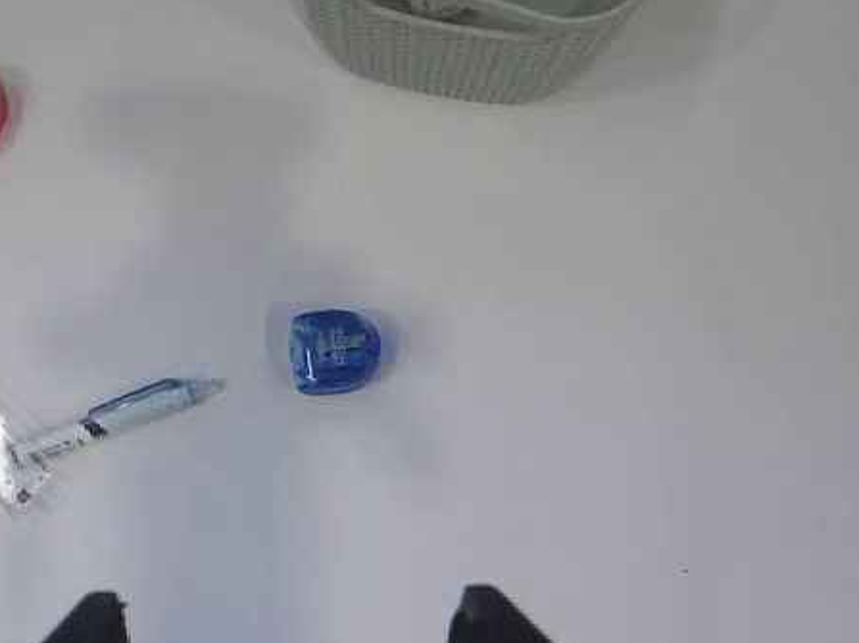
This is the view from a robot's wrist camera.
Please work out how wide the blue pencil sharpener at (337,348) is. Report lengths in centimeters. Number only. 3.9
